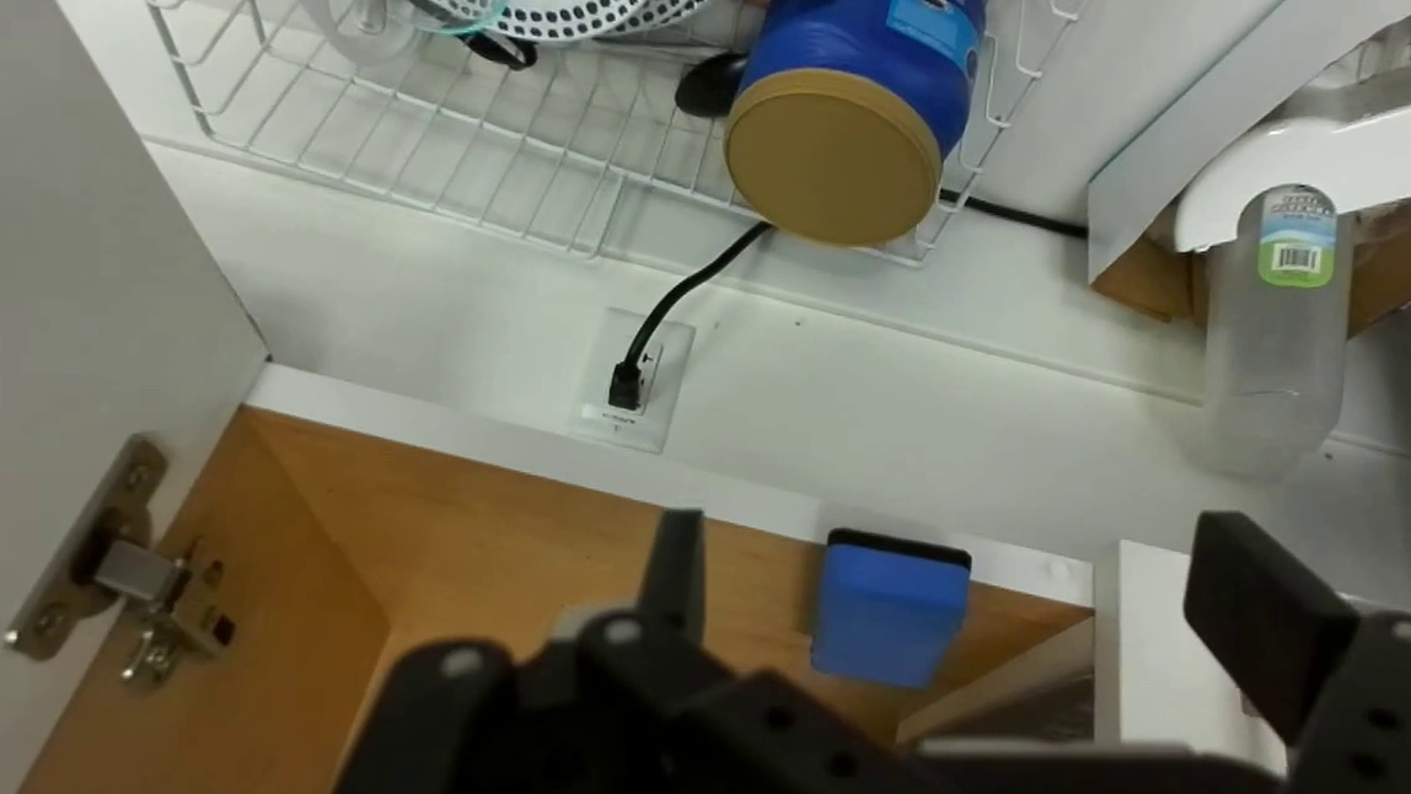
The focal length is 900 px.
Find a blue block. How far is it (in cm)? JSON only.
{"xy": [896, 581], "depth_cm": 31.7}
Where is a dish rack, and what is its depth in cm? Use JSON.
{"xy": [481, 143], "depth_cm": 78.1}
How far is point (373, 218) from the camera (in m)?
0.743
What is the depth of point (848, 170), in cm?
61.1
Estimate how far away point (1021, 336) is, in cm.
78.7
